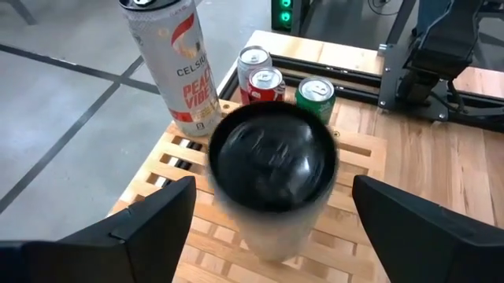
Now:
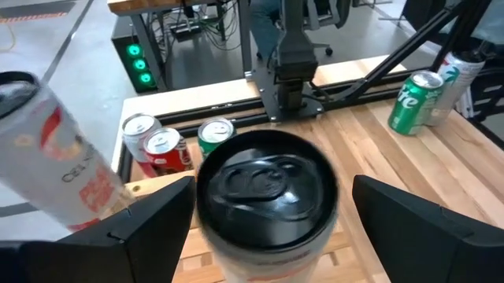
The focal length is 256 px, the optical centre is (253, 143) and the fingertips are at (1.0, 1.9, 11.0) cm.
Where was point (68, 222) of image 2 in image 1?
[171, 106]
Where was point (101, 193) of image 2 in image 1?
[198, 96]
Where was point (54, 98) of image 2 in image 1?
[194, 6]
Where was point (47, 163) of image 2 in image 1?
[172, 56]
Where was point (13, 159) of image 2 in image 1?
[154, 44]
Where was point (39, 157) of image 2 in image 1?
[169, 49]
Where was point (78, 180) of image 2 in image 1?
[186, 77]
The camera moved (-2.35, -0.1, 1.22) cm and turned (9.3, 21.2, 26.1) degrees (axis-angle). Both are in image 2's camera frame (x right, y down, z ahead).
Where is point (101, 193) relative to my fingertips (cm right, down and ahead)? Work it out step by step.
Match in image 1: (198, 96)
Lens distortion: small, but there's too little parallax to triangulate reliably
Depth ≈ 20.3 cm
Right of the camera ≈ -12.2 cm
Down from the camera ≈ 4.0 cm
Offset = (right, down, depth) − fingertips = (-12.2, 4.0, 20.3) − (1.0, 1.9, 11.0) = (-13.2, 2.1, 9.3) cm
Is that point where the fingertips would close? no
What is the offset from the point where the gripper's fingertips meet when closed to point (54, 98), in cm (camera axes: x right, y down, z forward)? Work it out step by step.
Match in image 1: (194, 6)
Lens distortion: small
Corrected for the turn = (194, 6) rotated by (-9.3, -21.2, -26.1) degrees = (33, 99)
Shift in x = 33 − 54 = -21 px
Pixels from centre = 33 − 253 = -220 px
Depth = (focal length × move right − pixels from centre × move ahead) ÷ shift = (256 × (-2.35) − (-220) × 1.22) ÷ (-21) = (-601.6 − (-268.4)) ÷ (-21) = -333.2 ÷ (-21) = 15.9 cm
Right of the camera = (x − centre x) × depth ÷ focal length = (54 − 253) × 15.9 ÷ 256 = -12.4 cm
Down from the camera = (y − centre y) × depth ÷ focal length = (98 − 143) × 15.9 ÷ 256 = -2.8 cm
Offset = (right, down, depth) − fingertips = (-12.4, -2.8, 15.9) − (1.0, 1.9, 11.0) = (-13.4, -4.7, 4.9) cm
Is that point where the fingertips would close? no
